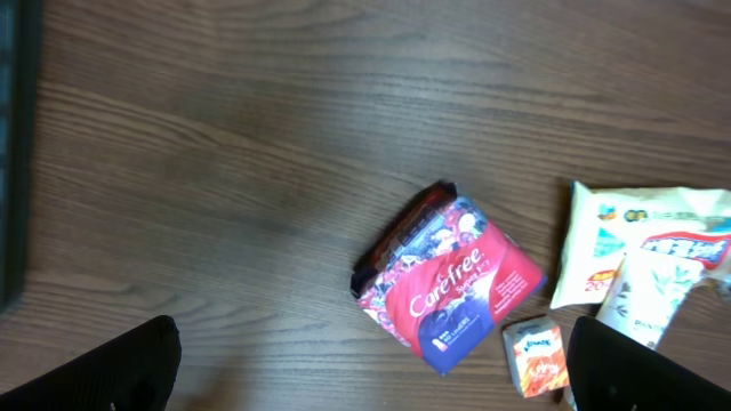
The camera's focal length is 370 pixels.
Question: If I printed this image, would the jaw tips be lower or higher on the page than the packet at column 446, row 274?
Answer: lower

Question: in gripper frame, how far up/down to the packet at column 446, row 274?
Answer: down by 10.9 centimeters

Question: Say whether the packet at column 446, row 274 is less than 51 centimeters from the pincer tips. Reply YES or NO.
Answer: YES

